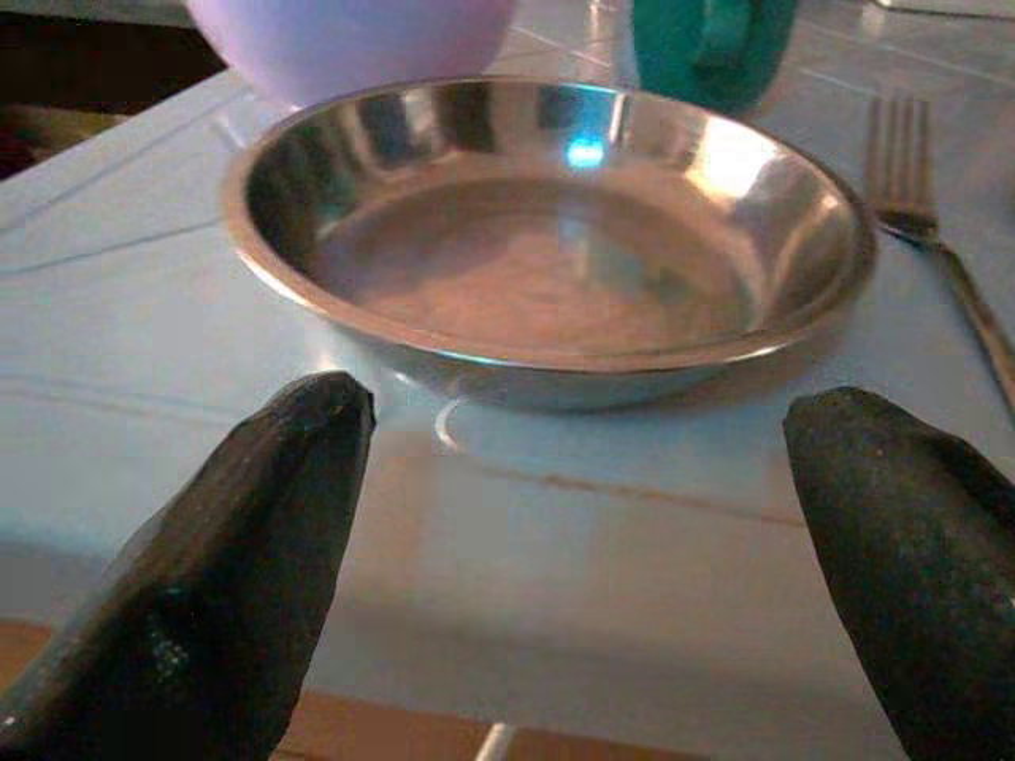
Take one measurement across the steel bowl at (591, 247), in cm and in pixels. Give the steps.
Real size ≈ 14.4 cm
Edge pixels: (226, 216), (871, 272)
Size in pixels = √((871 - 226)² + (272 - 216)²) = 647 px
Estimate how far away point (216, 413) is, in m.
0.140
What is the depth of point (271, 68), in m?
0.239
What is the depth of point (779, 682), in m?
0.104
